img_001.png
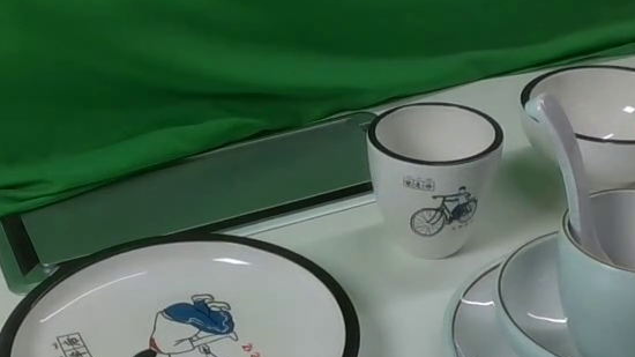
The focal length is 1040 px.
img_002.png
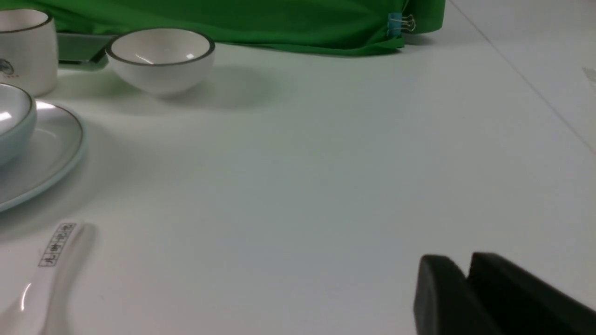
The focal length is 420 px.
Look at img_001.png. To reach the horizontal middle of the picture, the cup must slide left.
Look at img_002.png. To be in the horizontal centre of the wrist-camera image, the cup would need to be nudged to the right.
